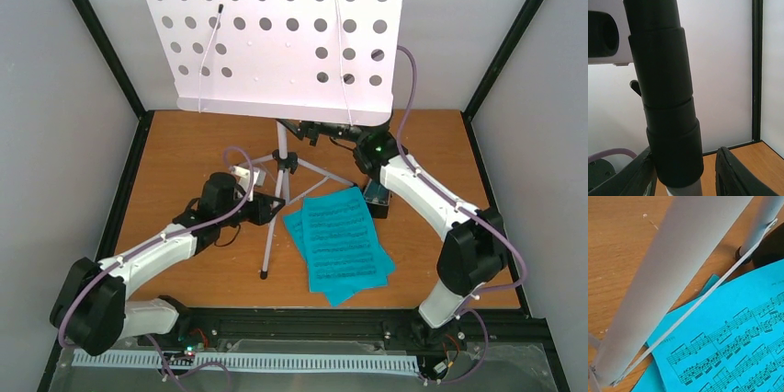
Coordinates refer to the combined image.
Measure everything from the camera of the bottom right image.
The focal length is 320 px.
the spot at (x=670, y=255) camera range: 0.11 metres
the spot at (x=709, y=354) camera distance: 0.29 metres
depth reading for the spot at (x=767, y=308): 0.32 metres
